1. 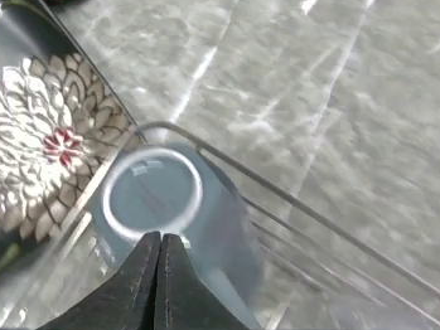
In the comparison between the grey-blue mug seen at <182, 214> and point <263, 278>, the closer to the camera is the grey-blue mug seen at <182, 214>.
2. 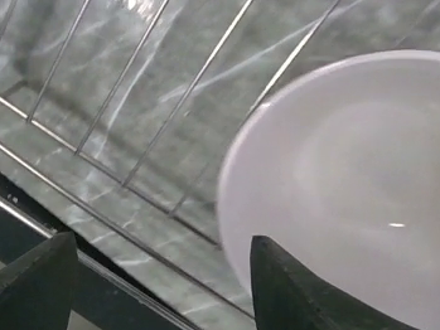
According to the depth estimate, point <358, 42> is 0.24 metres from the camera.
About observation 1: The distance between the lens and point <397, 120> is 0.41 metres.
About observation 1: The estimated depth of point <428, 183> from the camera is 0.41 metres.
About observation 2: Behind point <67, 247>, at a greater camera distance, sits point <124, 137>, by 0.14 metres.
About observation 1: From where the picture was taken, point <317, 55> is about 0.41 metres away.
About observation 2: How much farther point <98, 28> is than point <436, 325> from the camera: 0.07 metres.
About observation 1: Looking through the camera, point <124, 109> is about 0.35 metres away.
